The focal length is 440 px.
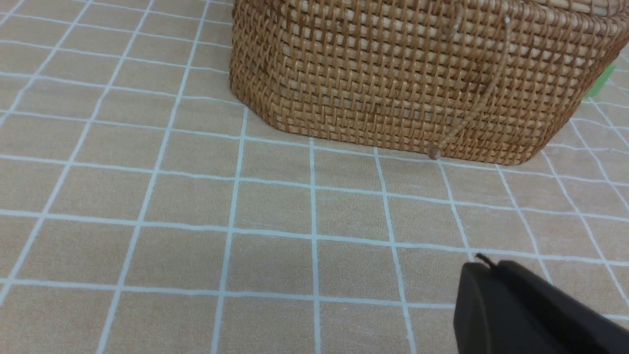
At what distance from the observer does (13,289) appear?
0.695 feet

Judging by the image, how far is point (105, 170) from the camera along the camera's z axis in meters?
0.276

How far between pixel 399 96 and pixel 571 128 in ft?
0.767

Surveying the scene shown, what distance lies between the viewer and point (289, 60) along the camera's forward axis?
0.280 m

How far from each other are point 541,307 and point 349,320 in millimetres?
153

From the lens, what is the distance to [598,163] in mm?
395

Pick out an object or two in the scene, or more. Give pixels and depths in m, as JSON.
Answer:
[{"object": "basket", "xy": [393, 74], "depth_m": 0.279}]

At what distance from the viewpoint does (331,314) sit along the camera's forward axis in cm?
23.6

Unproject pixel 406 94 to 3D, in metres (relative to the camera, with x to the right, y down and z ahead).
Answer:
(0.057, -0.057, 0.288)

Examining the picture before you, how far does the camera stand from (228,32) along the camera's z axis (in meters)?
0.426

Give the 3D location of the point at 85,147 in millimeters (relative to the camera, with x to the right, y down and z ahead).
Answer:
(-149, -22, 286)

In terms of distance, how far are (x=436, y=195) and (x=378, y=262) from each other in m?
0.082

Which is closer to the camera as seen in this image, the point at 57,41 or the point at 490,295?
the point at 490,295

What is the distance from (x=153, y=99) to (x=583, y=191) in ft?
1.137

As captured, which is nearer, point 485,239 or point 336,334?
point 336,334

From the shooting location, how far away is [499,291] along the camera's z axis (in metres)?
0.099

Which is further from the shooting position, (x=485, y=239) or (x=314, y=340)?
(x=485, y=239)

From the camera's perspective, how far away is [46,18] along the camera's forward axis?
38.0 centimetres
